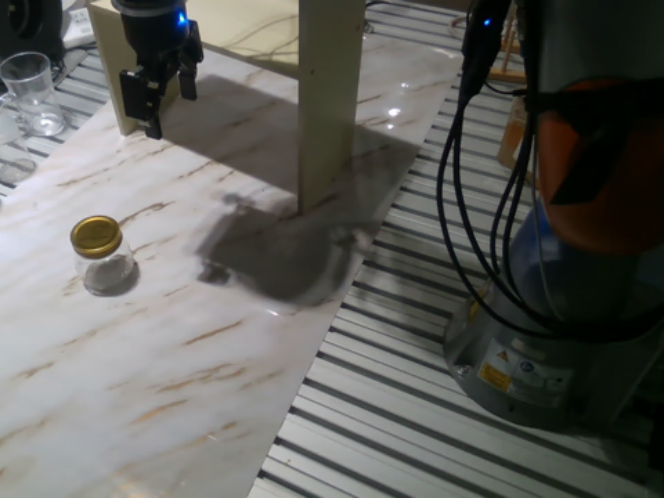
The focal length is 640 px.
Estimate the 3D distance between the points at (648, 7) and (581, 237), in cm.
17.5
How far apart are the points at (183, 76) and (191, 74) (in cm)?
1.2
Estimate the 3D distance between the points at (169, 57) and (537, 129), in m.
0.44
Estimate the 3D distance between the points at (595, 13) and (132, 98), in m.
0.48
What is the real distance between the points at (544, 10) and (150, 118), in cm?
45.8
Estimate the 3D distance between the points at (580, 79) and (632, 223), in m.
0.12
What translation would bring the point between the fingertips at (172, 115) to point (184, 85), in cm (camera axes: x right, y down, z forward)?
1.5, -4.3, 1.0
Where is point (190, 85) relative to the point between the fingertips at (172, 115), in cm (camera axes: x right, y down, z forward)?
2.3, -4.2, 0.6
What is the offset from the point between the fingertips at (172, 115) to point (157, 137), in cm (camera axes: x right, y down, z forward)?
-1.5, 3.5, -3.2
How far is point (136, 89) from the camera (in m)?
0.73
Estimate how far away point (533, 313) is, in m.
0.67
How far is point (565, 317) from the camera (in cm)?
65.8
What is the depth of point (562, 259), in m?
0.55
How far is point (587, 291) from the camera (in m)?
0.65
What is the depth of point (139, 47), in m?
0.73
